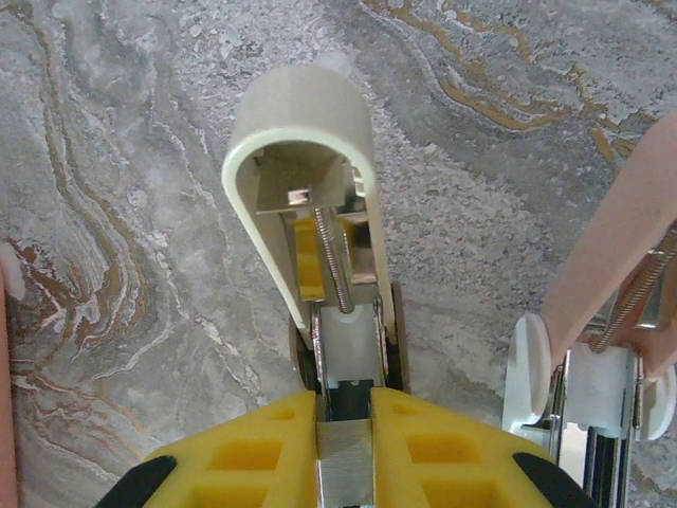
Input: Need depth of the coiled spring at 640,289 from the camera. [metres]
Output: ~0.076 m
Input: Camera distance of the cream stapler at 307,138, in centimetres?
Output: ~5.8 cm
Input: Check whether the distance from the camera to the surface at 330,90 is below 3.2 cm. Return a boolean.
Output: false
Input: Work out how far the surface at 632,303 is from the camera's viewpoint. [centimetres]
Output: ~7.9 cm
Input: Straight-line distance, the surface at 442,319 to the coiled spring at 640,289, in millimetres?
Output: ~49 mm
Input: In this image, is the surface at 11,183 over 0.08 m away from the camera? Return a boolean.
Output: true
